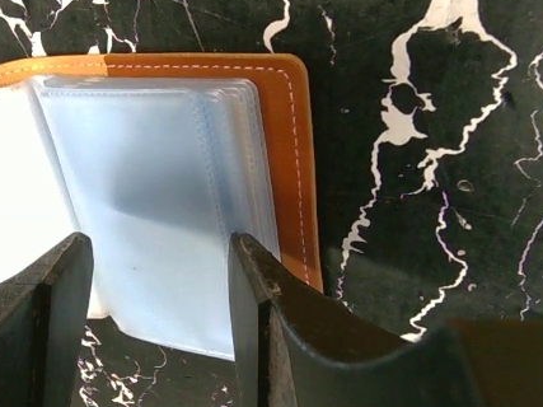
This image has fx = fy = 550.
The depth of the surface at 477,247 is 14.4 centimeters.
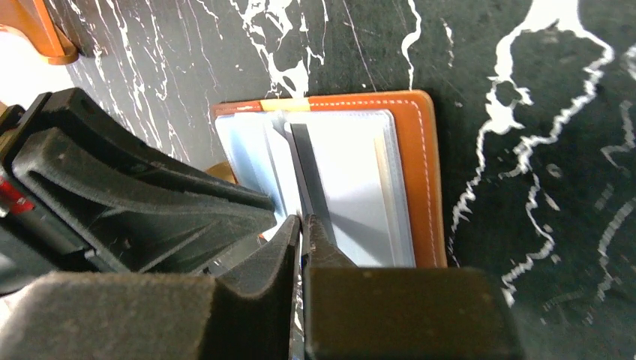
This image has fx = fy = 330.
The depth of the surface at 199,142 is 26.5 centimeters.
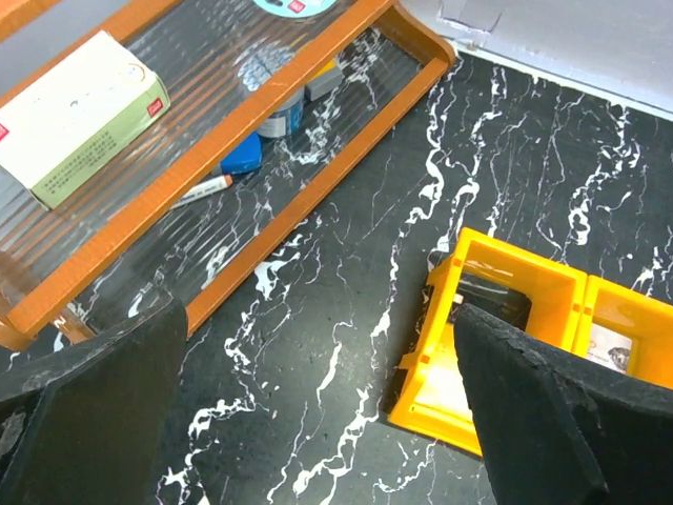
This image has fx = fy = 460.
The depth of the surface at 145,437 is 11.5 centimeters.
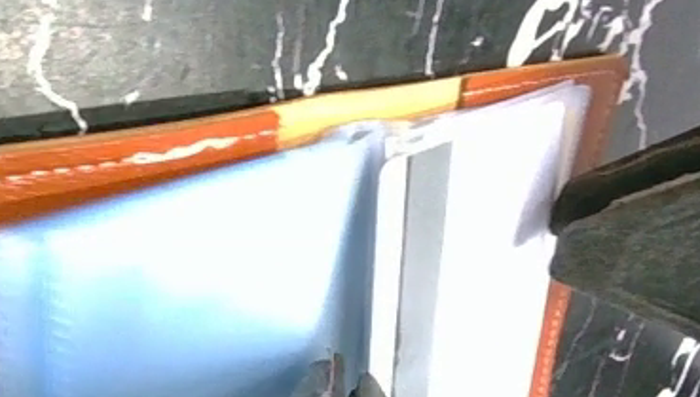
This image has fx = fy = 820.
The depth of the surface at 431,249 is 15.6 centimeters.
